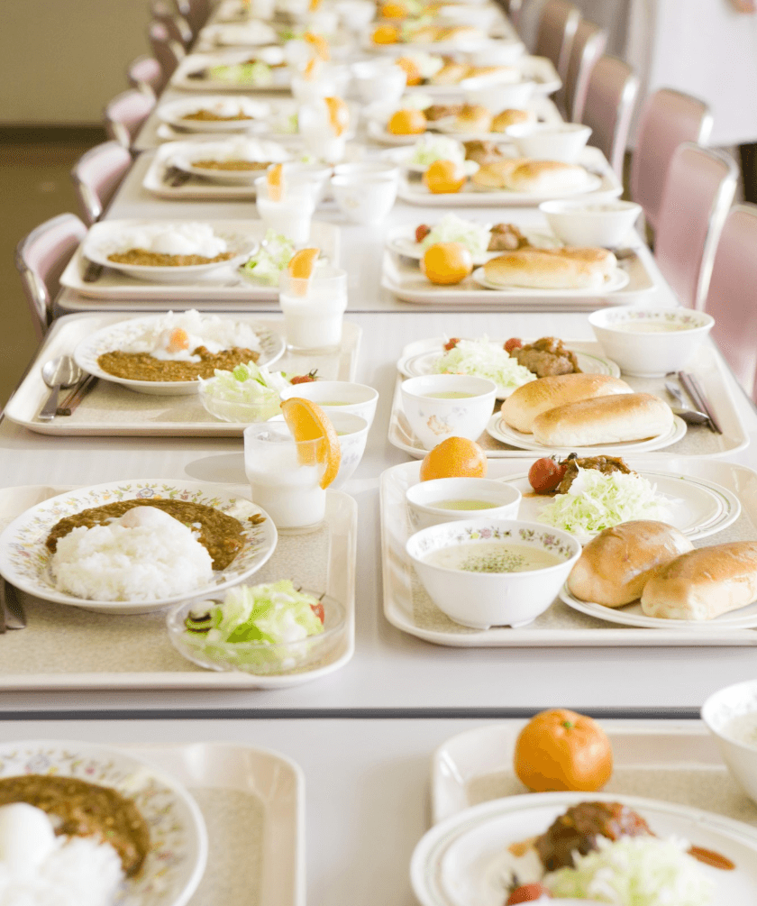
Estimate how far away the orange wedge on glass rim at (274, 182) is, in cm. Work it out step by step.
Edge pixels: (274, 164), (277, 201)
True span ≈ 7.5 cm
Apparent span = √((277 − 274)² + (201 − 164)²) = 37 px
Focal length ≈ 1100 px
Depth = focal length × true span / apparent span = 1100 × 7.5 / 37 = 223.0 cm
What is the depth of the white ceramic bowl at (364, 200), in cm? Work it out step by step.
Edge pixels: (331, 190), (397, 190)
True span ≈ 14.5 cm
Apparent span = 397 − 331 = 66 px
Depth = focal length × true span / apparent span = 1100 × 14.5 / 66 = 241.7 cm
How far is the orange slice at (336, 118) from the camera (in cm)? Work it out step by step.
Edge pixels: (332, 96), (342, 135)
True span ≈ 10.2 cm
Apparent span = √((342 − 332)² + (135 − 96)²) = 40 px
Depth = focal length × true span / apparent span = 1100 × 10.2 / 40 = 280.5 cm
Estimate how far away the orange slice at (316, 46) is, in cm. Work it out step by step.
Edge pixels: (306, 32), (328, 60)
True span ≈ 12.8 cm
Apparent span = √((328 − 306)² + (60 − 32)²) = 36 px
Depth = focal length × true span / apparent span = 1100 × 12.8 / 36 = 391.1 cm
